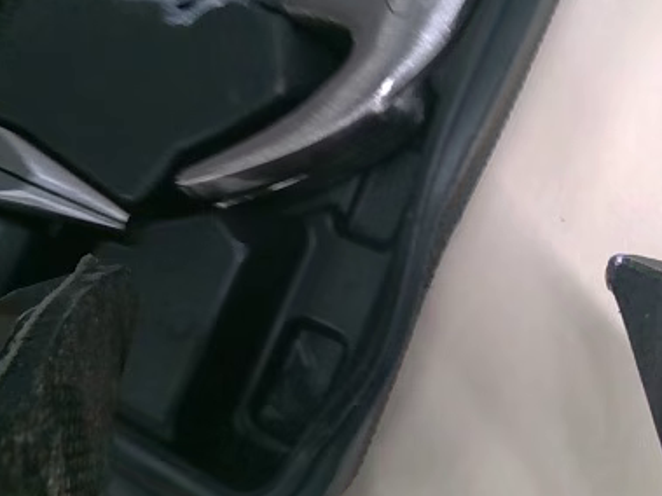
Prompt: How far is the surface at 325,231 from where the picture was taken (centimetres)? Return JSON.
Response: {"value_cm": 13.0}

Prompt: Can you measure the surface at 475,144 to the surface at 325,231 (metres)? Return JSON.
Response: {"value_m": 0.032}

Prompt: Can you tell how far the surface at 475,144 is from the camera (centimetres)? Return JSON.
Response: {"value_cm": 11.9}

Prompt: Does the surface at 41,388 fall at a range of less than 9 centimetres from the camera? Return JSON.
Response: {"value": true}

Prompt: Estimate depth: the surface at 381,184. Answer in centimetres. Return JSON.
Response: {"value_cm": 12.7}

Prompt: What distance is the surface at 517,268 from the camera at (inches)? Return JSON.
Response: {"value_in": 5.5}

